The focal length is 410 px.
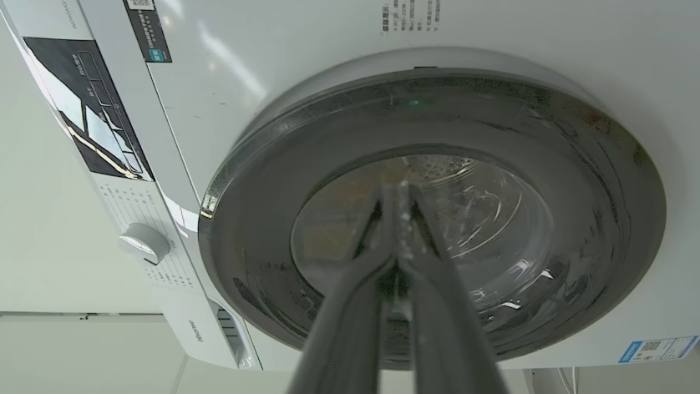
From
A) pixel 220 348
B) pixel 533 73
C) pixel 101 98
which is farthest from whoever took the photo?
pixel 220 348

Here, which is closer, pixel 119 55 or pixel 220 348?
pixel 119 55

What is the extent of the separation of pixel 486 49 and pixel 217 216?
11.50 inches

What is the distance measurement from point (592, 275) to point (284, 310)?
0.386 m

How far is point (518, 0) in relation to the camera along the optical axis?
1.028 feet

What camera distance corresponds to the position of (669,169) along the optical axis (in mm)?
413

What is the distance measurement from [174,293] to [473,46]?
0.533 m

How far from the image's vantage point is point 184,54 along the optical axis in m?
0.364

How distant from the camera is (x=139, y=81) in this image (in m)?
0.390

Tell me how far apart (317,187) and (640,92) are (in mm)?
324

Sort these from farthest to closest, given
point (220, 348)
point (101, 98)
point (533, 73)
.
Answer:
point (220, 348) → point (101, 98) → point (533, 73)

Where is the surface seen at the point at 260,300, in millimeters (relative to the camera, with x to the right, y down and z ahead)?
(-110, 127, 528)

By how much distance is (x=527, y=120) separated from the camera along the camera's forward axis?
330mm

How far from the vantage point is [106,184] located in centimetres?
50.6

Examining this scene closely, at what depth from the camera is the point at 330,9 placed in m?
0.329

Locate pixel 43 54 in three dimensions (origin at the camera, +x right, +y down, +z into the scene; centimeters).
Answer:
(-29.9, -14.0, 41.4)

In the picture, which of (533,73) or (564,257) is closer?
(533,73)

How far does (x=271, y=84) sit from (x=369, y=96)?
0.347ft

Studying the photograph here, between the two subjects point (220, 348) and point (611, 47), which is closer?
point (611, 47)

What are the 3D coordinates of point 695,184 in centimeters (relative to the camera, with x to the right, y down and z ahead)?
(39.3, -1.4, 42.7)

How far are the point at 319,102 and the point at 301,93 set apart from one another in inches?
1.54

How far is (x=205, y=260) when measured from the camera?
1.524ft

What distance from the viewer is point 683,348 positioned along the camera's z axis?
0.641 meters
